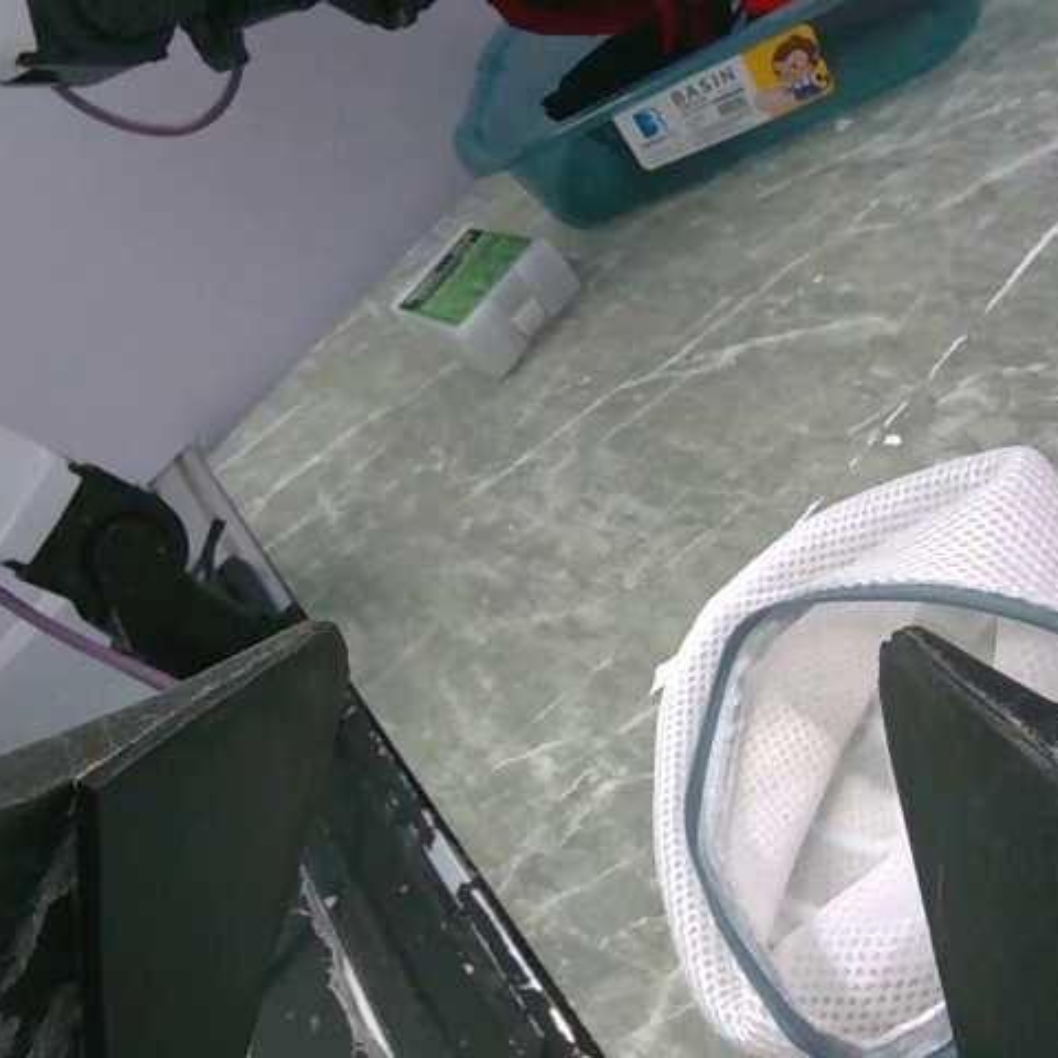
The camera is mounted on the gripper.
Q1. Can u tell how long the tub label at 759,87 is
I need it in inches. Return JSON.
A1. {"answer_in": 4.9}

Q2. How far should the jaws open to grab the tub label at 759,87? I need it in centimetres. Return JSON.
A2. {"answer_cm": 4.2}

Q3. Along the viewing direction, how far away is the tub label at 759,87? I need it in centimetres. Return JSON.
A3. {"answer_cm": 55.3}

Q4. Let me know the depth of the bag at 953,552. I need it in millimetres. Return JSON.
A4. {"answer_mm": 277}

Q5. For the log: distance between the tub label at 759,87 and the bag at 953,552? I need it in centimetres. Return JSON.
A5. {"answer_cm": 38.1}

